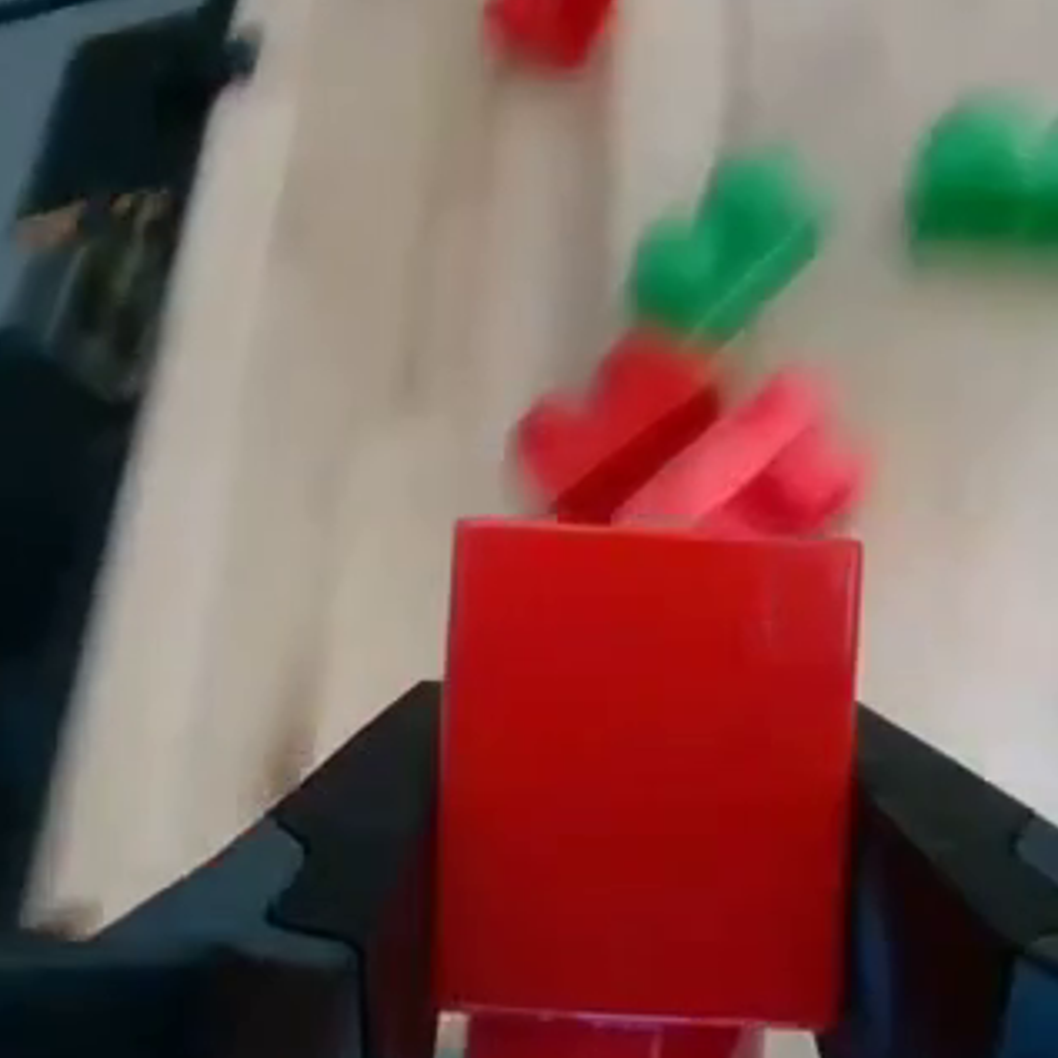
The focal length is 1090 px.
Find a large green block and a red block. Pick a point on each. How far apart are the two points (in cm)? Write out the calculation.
Large green block: at (722, 258), depth ≈ 32.8 cm
Red block: at (649, 759), depth ≈ 8.4 cm
Difference in the image plane ≈ 11.4 cm
Depth difference = 32.8 - 8.4 = 24.4 cm
Total distance = √(difference in the image plane² + depth difference²) = √(11.4² + 24.4²) = 26.9 cm
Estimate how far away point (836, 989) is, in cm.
8.3
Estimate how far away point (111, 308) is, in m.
0.401
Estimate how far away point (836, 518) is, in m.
0.300
